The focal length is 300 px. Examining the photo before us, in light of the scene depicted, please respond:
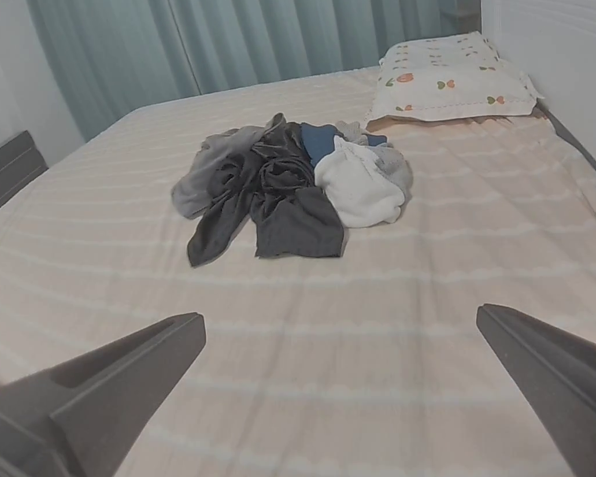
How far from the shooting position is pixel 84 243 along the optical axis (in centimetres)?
65.9

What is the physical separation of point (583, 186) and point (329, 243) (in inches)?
17.19

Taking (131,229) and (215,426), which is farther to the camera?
(131,229)

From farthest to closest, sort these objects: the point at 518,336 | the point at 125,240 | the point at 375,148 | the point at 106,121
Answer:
the point at 106,121 > the point at 125,240 > the point at 375,148 > the point at 518,336

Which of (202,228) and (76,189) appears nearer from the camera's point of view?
(202,228)

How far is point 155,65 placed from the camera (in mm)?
1741

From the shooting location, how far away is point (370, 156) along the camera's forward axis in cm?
48.0

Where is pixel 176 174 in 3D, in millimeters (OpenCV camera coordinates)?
(-340, -165, 793)

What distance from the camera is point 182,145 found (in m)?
0.95

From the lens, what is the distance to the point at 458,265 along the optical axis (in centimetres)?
37.1

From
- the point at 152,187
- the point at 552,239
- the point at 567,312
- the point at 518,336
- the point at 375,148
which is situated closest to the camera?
the point at 518,336

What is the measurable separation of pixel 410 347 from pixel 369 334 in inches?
1.95

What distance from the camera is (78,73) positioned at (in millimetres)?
1974

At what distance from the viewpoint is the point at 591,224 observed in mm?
323

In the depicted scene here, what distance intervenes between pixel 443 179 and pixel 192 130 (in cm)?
90.0

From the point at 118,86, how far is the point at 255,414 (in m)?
2.50

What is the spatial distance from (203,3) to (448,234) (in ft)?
6.01

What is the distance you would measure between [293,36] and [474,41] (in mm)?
995

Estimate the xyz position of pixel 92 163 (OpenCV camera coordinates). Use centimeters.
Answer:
(-85.2, -26.1, 108.4)

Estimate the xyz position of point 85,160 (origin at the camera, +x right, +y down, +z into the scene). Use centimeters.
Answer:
(-93.7, -29.0, 114.4)

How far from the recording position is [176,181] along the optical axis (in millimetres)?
761

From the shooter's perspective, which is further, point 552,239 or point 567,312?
point 552,239

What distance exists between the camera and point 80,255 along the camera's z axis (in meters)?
0.63
